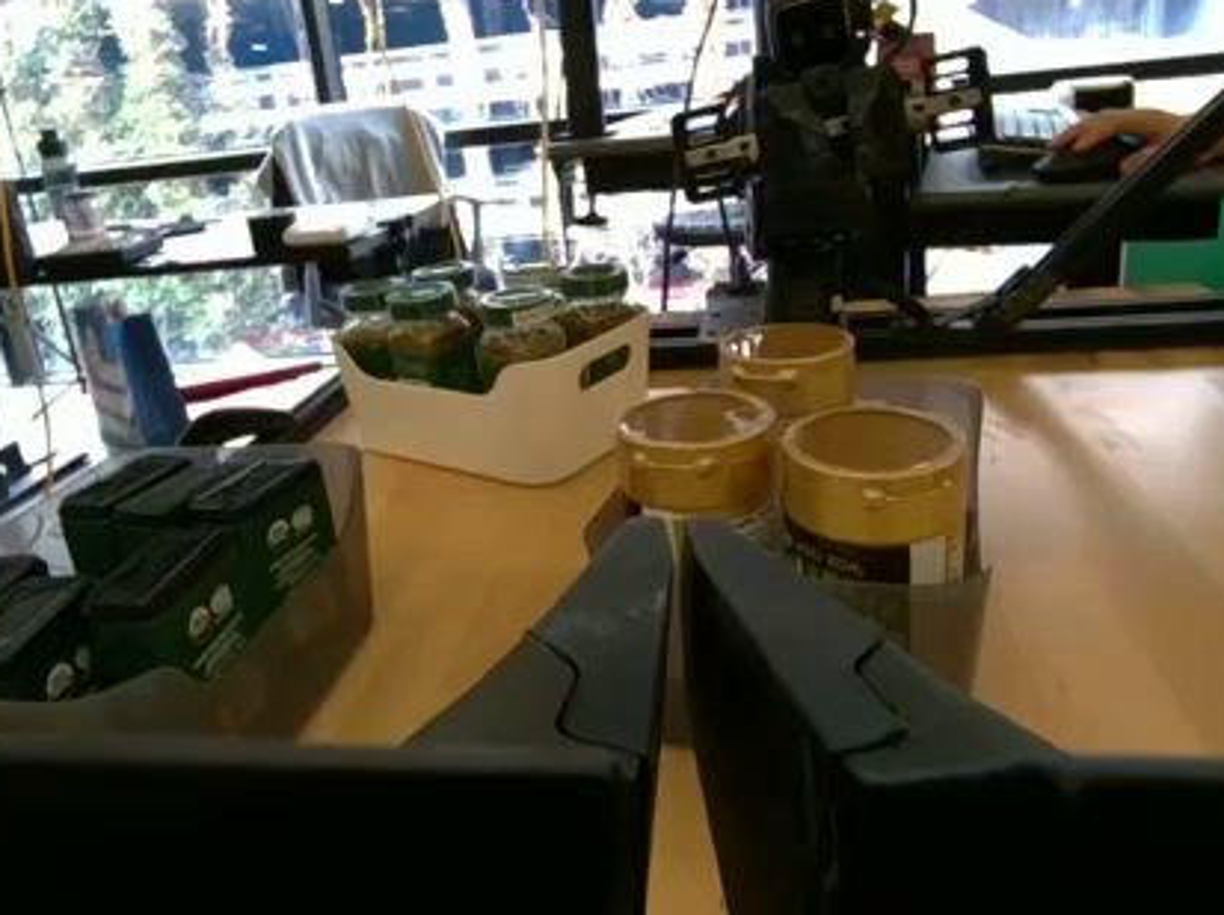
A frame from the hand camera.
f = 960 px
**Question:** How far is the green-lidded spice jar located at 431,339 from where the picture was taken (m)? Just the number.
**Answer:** 0.592

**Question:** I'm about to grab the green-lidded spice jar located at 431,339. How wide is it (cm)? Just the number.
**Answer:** 5.2

